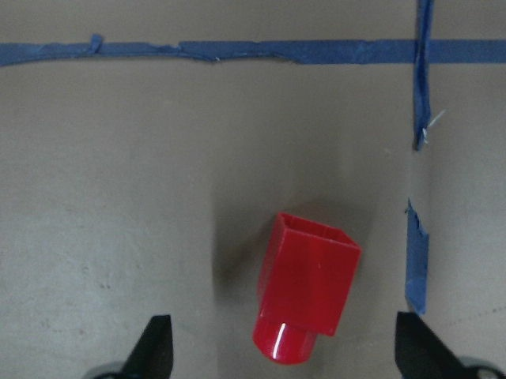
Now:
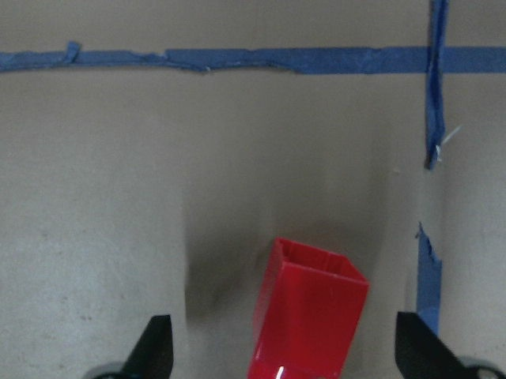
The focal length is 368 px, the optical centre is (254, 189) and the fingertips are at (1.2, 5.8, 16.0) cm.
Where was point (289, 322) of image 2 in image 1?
[290, 283]
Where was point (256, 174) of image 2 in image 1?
[261, 154]
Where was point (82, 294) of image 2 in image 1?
[101, 264]
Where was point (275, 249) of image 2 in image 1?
[278, 222]
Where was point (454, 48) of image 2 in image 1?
[438, 41]
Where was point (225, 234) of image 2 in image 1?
[233, 208]
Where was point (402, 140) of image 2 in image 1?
[392, 124]
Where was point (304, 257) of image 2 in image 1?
[304, 227]
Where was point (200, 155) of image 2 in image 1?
[210, 137]
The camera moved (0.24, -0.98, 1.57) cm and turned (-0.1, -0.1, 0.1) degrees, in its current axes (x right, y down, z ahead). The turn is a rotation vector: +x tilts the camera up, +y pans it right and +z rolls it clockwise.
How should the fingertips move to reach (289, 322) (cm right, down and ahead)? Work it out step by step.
In image 1: (290, 283)
Lens distortion: small
Without the rotation = (290, 283) rotated by (0.1, 0.1, -0.1) degrees = (291, 282)
Shift in y = 282 − 322 = -40 px
Pixels from centre = 282 − 189 = 93 px
Depth = (focal length × move down − pixels from centre × move ahead) / shift = (368 × (-0.98) − 93 × 1.57) / (-40) = (-360.64 − 146.01) / (-40) = -506.65 / (-40) = 12.7 cm
Right of the camera = (x − centre x) × depth / focal length = (289 − 254) × 12.7 / 368 = 1.2 cm
Down from the camera = (y − centre y) × depth / focal length = (322 − 189) × 12.7 / 368 = 4.6 cm
Offset = (right, down, depth) − fingertips = (1.2, 4.6, 12.7) − (1.2, 5.8, 16.0) = (0.0, -1.2, -3.3) cm
Would closing now pinch that exact spot? maybe
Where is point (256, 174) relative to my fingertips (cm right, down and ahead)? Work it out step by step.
In image 1: (261, 154)
Lens distortion: small
Without the rotation = (261, 154) rotated by (0.1, 0.1, -0.1) degrees = (262, 153)
Shift in y = 153 − 174 = -21 px
Pixels from centre = 153 − 189 = -36 px
Depth = (focal length × move down − pixels from centre × move ahead) / shift = (368 × (-0.98) − (-36) × 1.57) / (-21) = (-360.64 − (-56.52)) / (-21) = -304.12 / (-21) = 14.5 cm
Right of the camera = (x − centre x) × depth / focal length = (256 − 254) × 14.5 / 368 = 0.1 cm
Down from the camera = (y − centre y) × depth / focal length = (174 − 189) × 14.5 / 368 = -0.6 cm
Offset = (right, down, depth) − fingertips = (0.1, -0.6, 14.5) − (1.2, 5.8, 16.0) = (-1.1, -6.4, -1.5) cm
Would closing now pinch that exact spot? no
